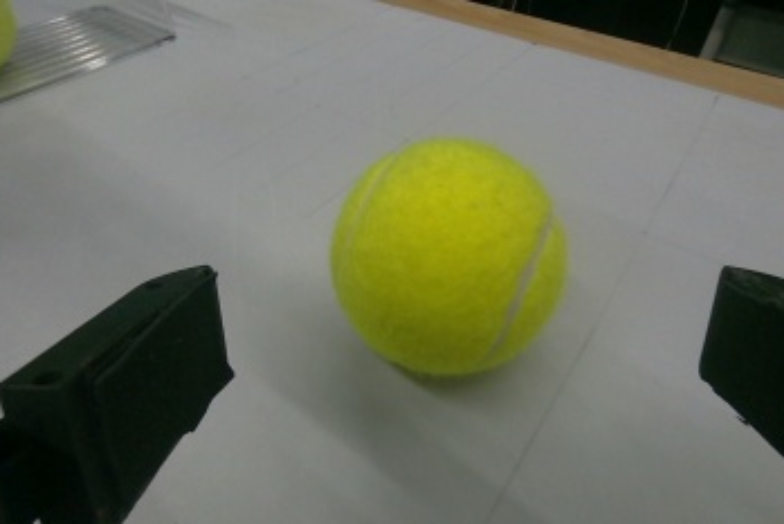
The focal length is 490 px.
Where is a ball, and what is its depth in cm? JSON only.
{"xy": [448, 257], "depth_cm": 10.9}
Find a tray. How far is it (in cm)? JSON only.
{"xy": [57, 52], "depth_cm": 30.1}
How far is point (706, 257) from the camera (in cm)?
19.0
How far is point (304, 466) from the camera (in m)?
0.132
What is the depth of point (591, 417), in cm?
14.3
